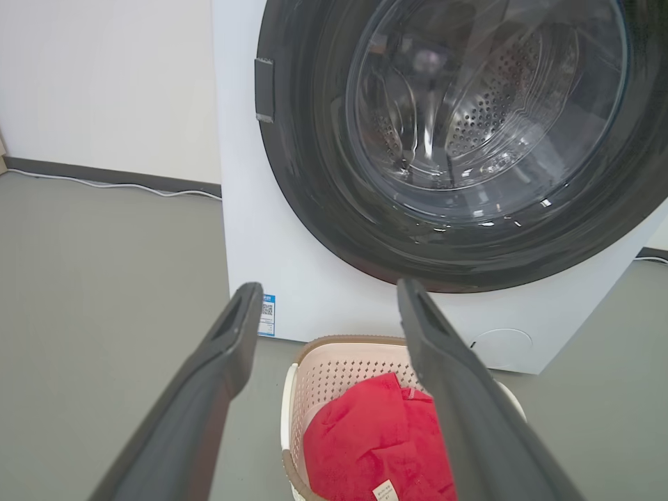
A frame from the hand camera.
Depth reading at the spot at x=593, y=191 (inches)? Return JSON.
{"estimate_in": 15.3}
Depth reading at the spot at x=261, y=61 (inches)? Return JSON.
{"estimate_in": 13.2}
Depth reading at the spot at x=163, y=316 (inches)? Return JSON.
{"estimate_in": 27.4}
